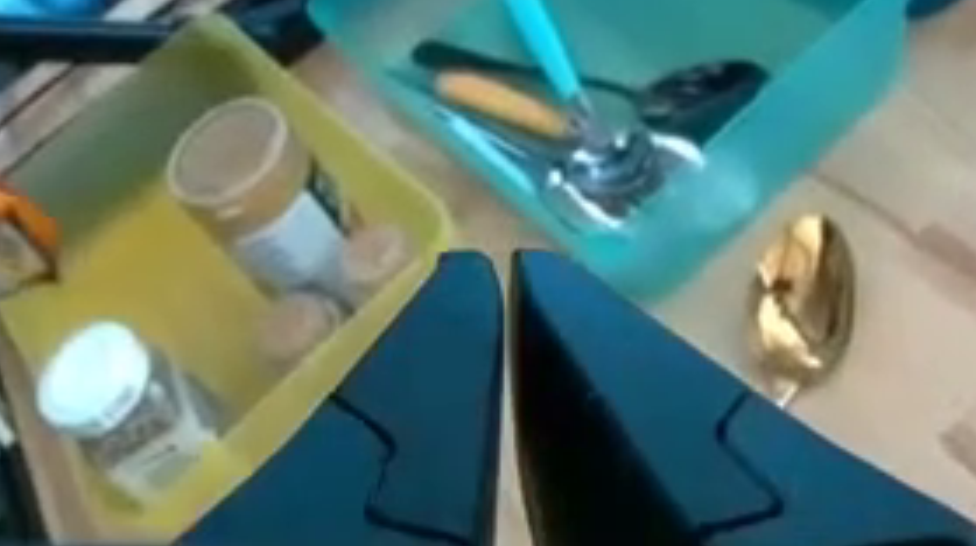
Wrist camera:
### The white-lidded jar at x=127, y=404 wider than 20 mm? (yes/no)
Yes

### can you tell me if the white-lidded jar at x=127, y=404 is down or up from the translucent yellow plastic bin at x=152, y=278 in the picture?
Down

